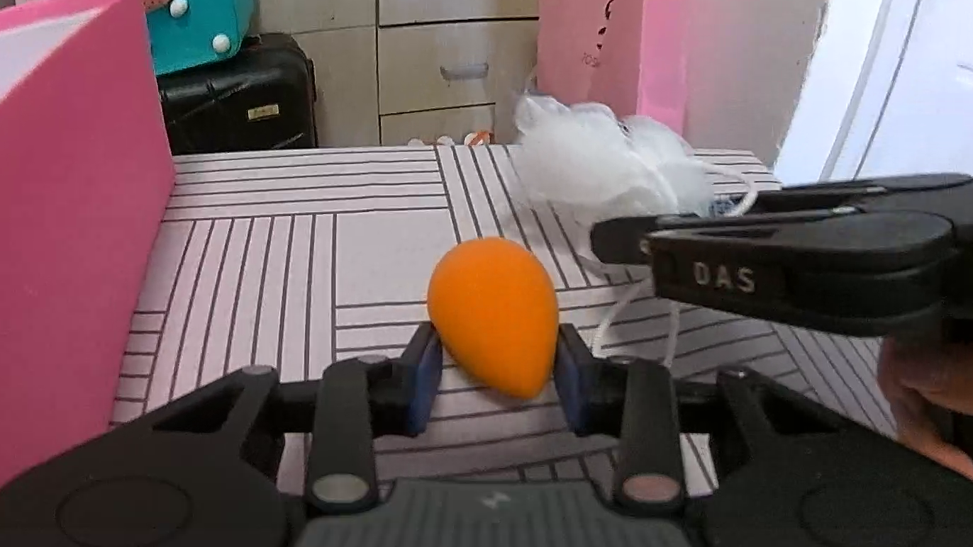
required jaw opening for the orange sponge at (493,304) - 3.7 centimetres
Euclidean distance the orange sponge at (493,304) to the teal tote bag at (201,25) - 70.7 centimetres
